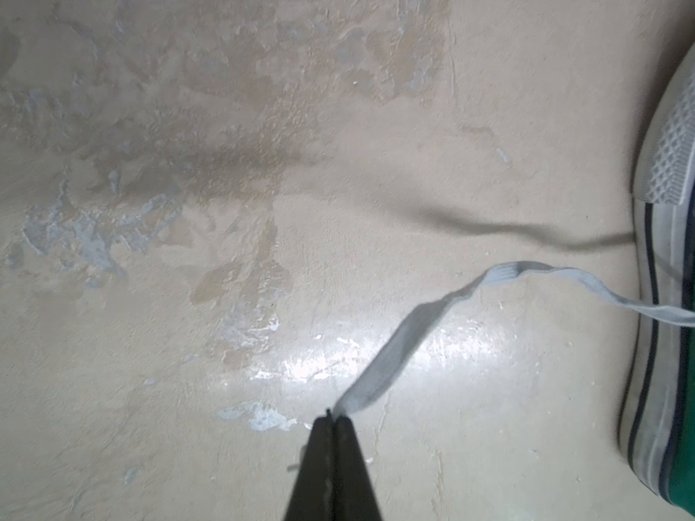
[request] What is the distance between the camera and the point at x=588, y=245? Report lengths in inches.
[reply] The depth is 7.7 inches.
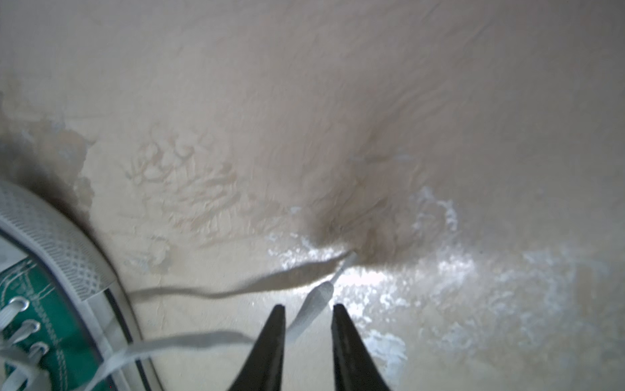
[request] What is the distance between the camera and the point at x=540, y=146? Report lengths in inches.
[reply] The depth is 3.2 inches.
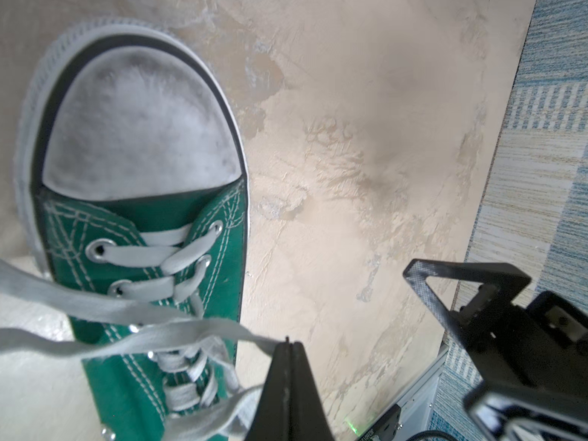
[request] What is the distance between the camera and the point at x=225, y=143? Report lengths in inches.
[reply] The depth is 4.3 inches.
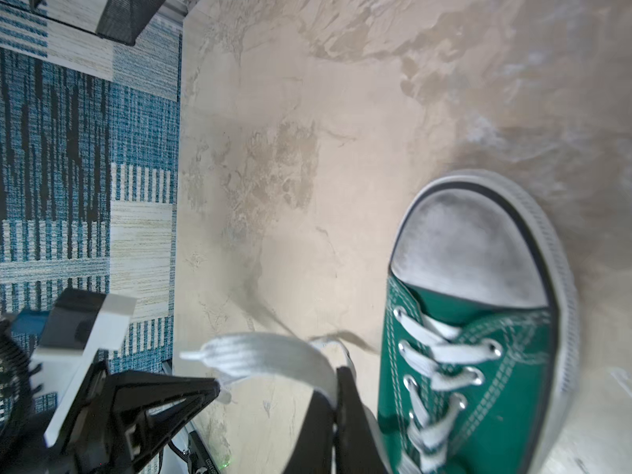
[request] What is the distance between the camera and the point at x=604, y=251? Report lengths in inches.
[reply] The depth is 4.3 inches.
